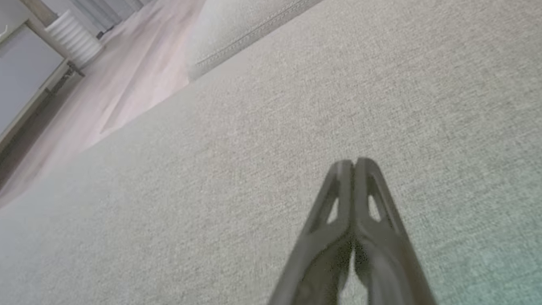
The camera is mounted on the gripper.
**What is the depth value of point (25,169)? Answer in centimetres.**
223.7 cm.

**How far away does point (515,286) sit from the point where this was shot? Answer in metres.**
0.111 m.

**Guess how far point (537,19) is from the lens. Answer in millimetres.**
168 mm.

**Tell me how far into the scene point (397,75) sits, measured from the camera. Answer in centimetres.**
20.5 cm.

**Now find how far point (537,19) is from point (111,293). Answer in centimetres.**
26.5 cm.

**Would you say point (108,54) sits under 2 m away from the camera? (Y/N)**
N.

